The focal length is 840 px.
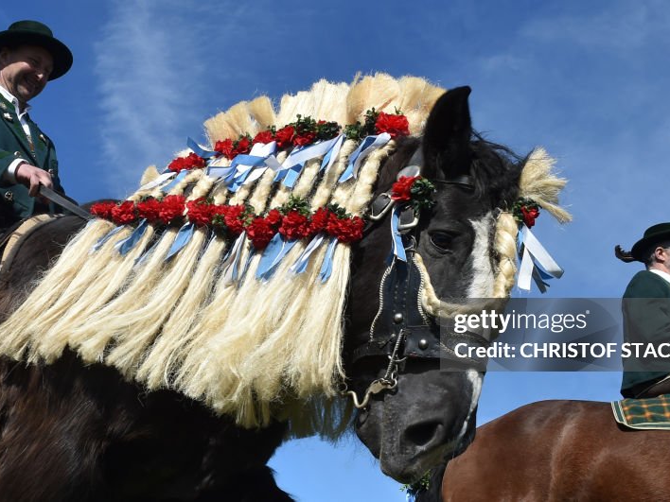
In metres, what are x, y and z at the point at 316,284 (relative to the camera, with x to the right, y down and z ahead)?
(-0.08, 0.14, 3.45)

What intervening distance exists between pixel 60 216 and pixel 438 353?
2211 mm

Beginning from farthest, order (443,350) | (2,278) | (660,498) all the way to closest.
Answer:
1. (660,498)
2. (2,278)
3. (443,350)

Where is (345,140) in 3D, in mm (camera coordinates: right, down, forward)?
(50, -505, 3851)

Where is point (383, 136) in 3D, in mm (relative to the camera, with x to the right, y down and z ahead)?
(219, -515, 3792)

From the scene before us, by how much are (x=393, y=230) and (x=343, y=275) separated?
28cm

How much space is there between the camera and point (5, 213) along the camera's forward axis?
437 centimetres

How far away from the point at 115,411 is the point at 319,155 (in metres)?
1.41

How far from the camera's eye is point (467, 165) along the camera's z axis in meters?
3.59

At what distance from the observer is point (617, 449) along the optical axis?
6.77m

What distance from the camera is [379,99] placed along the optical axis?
4.01 m

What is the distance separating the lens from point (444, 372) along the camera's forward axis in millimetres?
3198

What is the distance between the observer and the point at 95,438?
336cm

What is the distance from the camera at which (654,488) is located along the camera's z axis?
6.47 metres

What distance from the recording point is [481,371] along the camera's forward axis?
10.7ft

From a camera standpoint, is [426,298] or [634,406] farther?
[634,406]

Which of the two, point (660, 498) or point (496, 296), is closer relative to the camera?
point (496, 296)

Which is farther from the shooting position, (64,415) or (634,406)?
(634,406)

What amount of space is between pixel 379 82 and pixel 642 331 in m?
3.67

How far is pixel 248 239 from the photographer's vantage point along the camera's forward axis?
3655mm

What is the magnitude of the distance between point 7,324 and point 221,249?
0.96 metres

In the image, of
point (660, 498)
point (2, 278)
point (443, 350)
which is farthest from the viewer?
point (660, 498)

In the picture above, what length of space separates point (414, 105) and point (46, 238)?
188 centimetres
